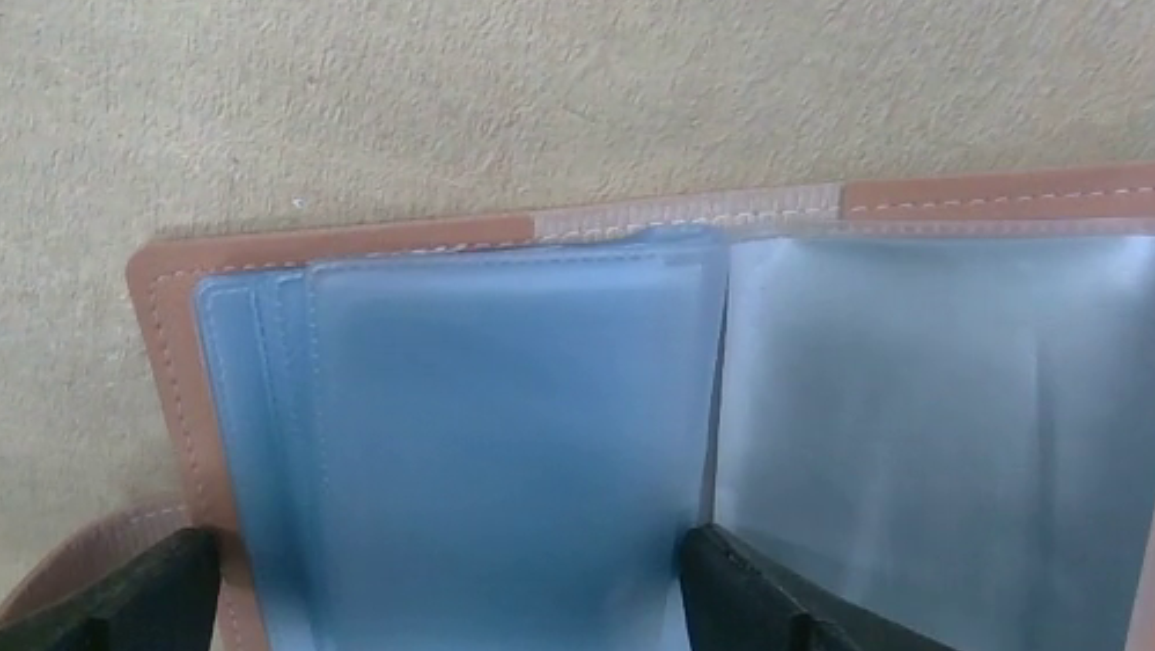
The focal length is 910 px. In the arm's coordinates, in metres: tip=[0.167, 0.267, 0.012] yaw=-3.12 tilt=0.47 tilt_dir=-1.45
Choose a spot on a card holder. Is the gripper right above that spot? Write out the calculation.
Card holder: pixel (464, 436)
Where the gripper would land: (448, 546)
Error right in the image ≈ 0.002 m
Error up in the image ≈ 0.021 m
Image right, in the arm's axes = (cos(yaw), sin(yaw)) = (cos(-3.12), sin(-3.12)) = (-1.000, -0.022)
Image up, in the arm's axes = (-sin(yaw), cos(yaw)) = (0.022, -1.000)
Move = error right · image right + error up · image up = 0.002 · (-1.000, -0.022) + 0.021 · (0.022, -1.000) = (-0.002, -0.021) m
Goal = tip + move = (0.167, 0.267) + (-0.002, -0.021) = (0.165, 0.246) m
Length of the move = √((-0.002)² + (-0.021)²) = 0.021 m
Lined up (within 0.02 m)? 0.021 ≥ 0.02, so no
